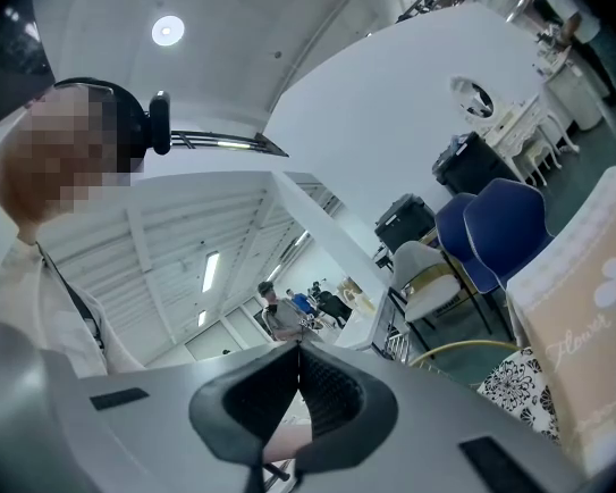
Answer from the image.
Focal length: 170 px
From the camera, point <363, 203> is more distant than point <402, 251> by one hundred one centimetres.
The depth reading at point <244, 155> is one hundred eighty-one centimetres.
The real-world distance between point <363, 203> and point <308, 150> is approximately one hundred eighteen centimetres.
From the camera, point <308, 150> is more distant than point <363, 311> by one hundred nine centimetres.
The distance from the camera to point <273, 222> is three hundred six centimetres.
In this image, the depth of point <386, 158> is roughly one hundred ninety-eight centimetres.
